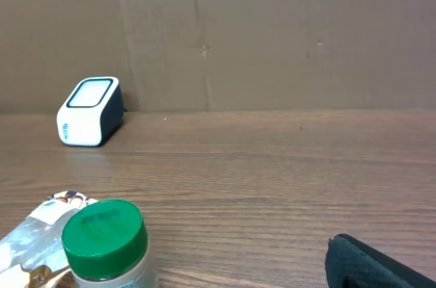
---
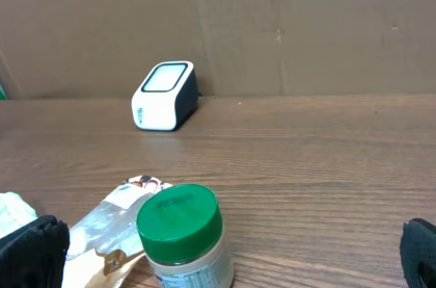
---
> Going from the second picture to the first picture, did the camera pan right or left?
right
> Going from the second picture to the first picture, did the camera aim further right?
yes
